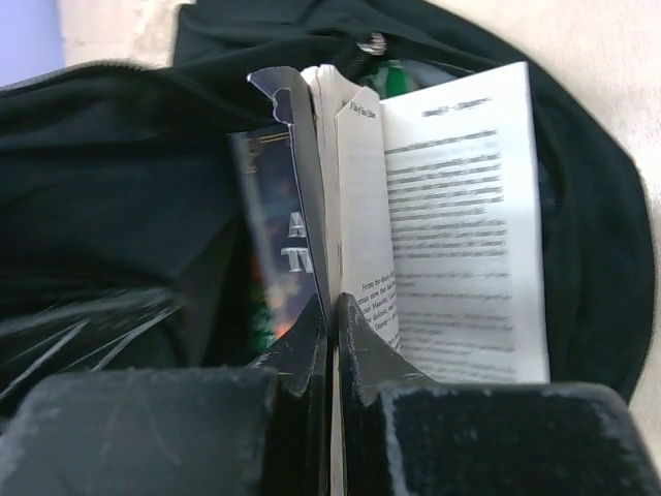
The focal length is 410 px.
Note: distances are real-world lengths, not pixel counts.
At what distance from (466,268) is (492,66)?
0.113m

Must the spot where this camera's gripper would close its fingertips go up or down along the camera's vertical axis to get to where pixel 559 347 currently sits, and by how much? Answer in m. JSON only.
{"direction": "down", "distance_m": 0.031}

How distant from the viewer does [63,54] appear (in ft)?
1.909

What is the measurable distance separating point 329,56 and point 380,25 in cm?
3.8

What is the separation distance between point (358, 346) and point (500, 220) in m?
0.140

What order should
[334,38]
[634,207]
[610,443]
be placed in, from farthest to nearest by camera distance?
[334,38], [634,207], [610,443]

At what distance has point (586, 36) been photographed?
0.204 m

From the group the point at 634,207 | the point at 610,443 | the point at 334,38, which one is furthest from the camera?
the point at 334,38

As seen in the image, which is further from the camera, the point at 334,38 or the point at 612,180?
the point at 334,38

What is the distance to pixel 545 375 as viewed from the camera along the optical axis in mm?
205

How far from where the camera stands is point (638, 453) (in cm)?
3.0

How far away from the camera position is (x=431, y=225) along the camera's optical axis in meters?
0.220

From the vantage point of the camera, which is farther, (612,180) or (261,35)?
(261,35)

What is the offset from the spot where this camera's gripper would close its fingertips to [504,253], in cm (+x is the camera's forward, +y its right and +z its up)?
(5.6, 8.6, 1.8)

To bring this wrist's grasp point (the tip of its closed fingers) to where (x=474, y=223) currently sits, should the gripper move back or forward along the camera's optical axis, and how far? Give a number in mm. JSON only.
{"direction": "forward", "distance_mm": 61}

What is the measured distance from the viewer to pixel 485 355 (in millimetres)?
218

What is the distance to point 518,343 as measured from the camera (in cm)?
20.9

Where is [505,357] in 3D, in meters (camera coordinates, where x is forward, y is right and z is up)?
(0.213, 0.088, -0.054)

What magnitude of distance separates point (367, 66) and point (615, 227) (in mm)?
171

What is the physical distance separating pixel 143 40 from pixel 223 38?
176 mm

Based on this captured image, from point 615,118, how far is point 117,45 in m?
0.525

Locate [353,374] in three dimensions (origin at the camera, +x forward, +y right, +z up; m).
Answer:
(0.077, 0.003, -0.023)

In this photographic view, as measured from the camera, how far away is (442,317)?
0.738 ft

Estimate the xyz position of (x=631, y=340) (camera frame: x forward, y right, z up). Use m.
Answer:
(0.203, 0.148, -0.044)

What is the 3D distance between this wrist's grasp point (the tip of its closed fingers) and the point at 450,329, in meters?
0.100

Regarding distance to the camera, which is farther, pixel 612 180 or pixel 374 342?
pixel 612 180

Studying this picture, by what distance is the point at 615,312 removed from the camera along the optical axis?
0.206 m
